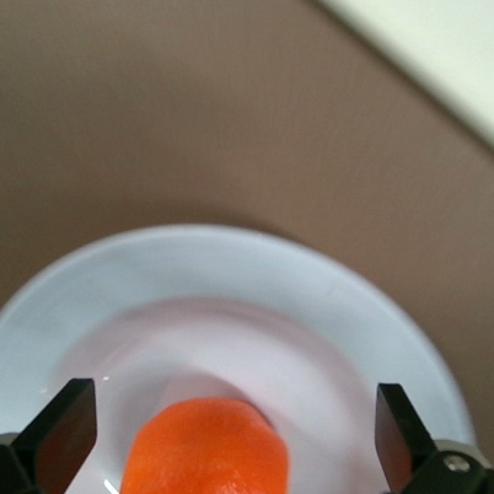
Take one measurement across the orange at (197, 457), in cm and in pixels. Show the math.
Actual size: about 6.5 cm
Edge pixels: (128, 457), (289, 457)
Apparent size = 289 - 128 = 161 px
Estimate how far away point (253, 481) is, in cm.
17.3
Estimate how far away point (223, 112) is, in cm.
20.3
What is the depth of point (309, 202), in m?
0.207
